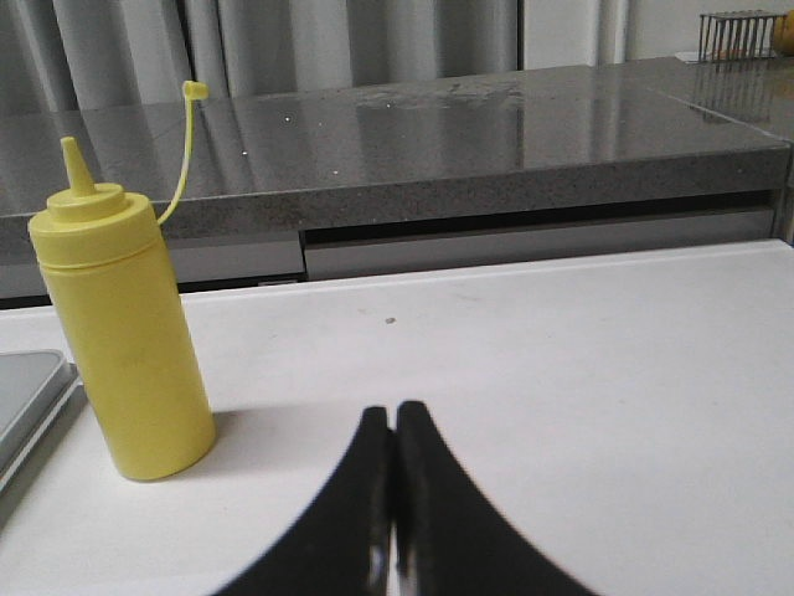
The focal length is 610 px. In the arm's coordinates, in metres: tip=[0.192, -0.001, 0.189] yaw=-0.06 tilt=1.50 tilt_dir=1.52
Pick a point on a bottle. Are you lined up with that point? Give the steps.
Bottle: pixel (106, 267)
Where the gripper would land if lowered straight down: below the picture
Error right in the picture: about -0.153 m
Error up in the picture: about 0.190 m
Picture right, in the arm's axes = (cos(yaw), sin(yaw)) = (cos(-0.06), sin(-0.06)) = (0.998, -0.060)
Picture up, in the arm's axes = (-sin(yaw), cos(yaw)) = (0.060, 0.998)
Move = error right * picture right + error up * picture up = -0.153 * (0.998, -0.060) + 0.190 * (0.060, 0.998) = (-0.141, 0.199) m
New position = tip + move = (0.192, -0.001) + (-0.141, 0.199) = (0.051, 0.198) m
Distance to move = sqrt((-0.141)^2 + 0.199^2) = 0.244 m
Lined up (within 0.02 m)? 0.244 >= 0.02, so no
